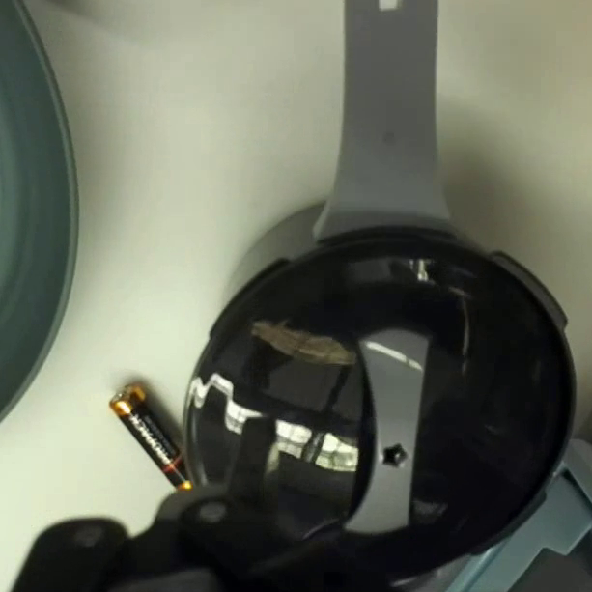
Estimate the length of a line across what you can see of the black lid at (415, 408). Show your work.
True size: about 10.1 cm
Edges: (228, 306), (545, 480)
Apparent size = sqrt((545 - 228)^2 + (480 - 306)^2) = 362 px
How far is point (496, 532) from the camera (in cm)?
20.3
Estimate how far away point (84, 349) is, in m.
0.28
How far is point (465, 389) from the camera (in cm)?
18.6
